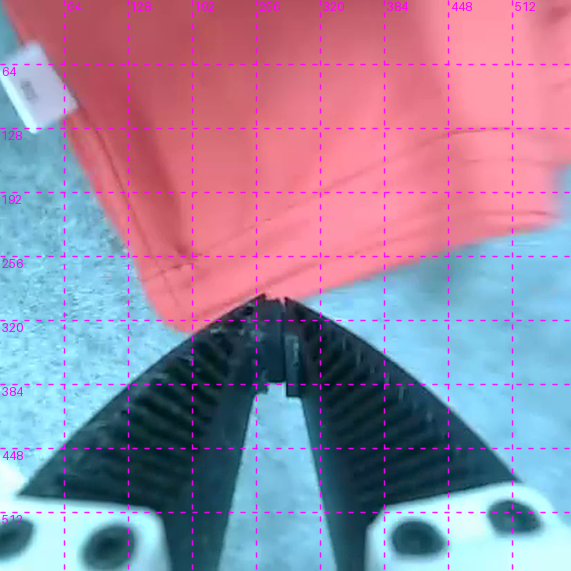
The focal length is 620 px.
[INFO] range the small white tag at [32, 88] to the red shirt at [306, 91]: 3.0 inches
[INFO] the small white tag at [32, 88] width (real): 0.6 inches
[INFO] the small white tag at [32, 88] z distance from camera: 6.9 inches
